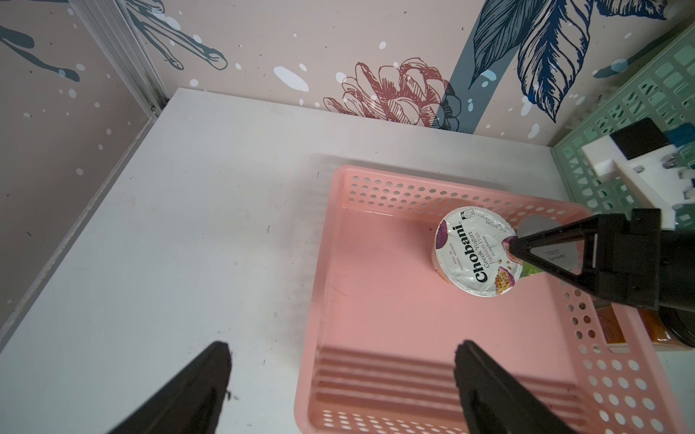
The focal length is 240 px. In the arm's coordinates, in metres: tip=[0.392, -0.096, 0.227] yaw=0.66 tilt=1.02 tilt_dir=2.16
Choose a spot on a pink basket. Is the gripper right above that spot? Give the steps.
Pink basket: pixel (392, 320)
Where the gripper would land: (323, 362)
Offset right in the image ≈ 0.085 m
Offset up in the image ≈ 0.043 m
Image right, in the arm's axes = (cos(yaw), sin(yaw)) = (cos(0.66), sin(0.66)) = (0.790, 0.613)
Image up, in the arm's axes = (-sin(yaw), cos(yaw)) = (-0.613, 0.790)
Move = offset right × image right + offset up × image up = 0.085 × (0.790, 0.613) + 0.043 × (-0.613, 0.790) = (0.041, 0.086) m
Goal = tip + move = (0.392, -0.096) + (0.041, 0.086) = (0.433, -0.010) m
Length of the move = √(0.041² + 0.086²) = 0.095 m
Lined up (within 0.02 m)? 0.095 ≥ 0.02, so no
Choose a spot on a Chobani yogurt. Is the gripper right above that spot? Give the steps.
Chobani yogurt: pixel (474, 261)
Where the gripper would land: (323, 362)
Offset right in the image ≈ 0.169 m
Offset up in the image ≈ 0.093 m
Image right, in the arm's axes = (cos(yaw), sin(yaw)) = (cos(0.66), sin(0.66)) = (0.790, 0.613)
Image up, in the arm's axes = (-sin(yaw), cos(yaw)) = (-0.613, 0.790)
Move = offset right × image right + offset up × image up = 0.169 × (0.790, 0.613) + 0.093 × (-0.613, 0.790) = (0.077, 0.177) m
Goal = tip + move = (0.392, -0.096) + (0.077, 0.177) = (0.469, 0.081) m
Length of the move = √(0.077² + 0.177²) = 0.193 m
Lined up (within 0.02 m)? 0.193 ≥ 0.02, so no
